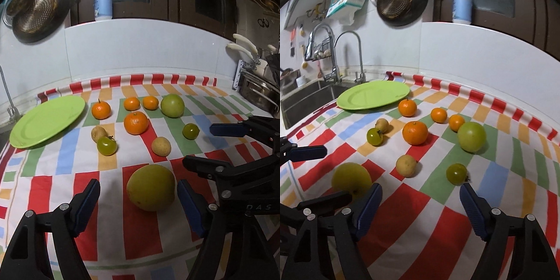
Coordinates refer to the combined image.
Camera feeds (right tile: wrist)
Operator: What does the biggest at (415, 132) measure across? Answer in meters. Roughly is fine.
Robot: Maybe 0.04 m.
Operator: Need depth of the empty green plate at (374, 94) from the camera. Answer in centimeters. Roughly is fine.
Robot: I'd say 36 cm.
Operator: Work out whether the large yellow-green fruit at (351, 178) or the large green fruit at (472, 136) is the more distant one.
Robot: I think the large green fruit.
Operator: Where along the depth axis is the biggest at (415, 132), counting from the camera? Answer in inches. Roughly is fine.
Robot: The depth is 8 in.
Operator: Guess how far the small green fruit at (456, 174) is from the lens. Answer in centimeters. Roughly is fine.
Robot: Maybe 16 cm.
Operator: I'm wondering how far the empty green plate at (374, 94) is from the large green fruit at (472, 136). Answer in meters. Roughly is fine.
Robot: approx 0.31 m
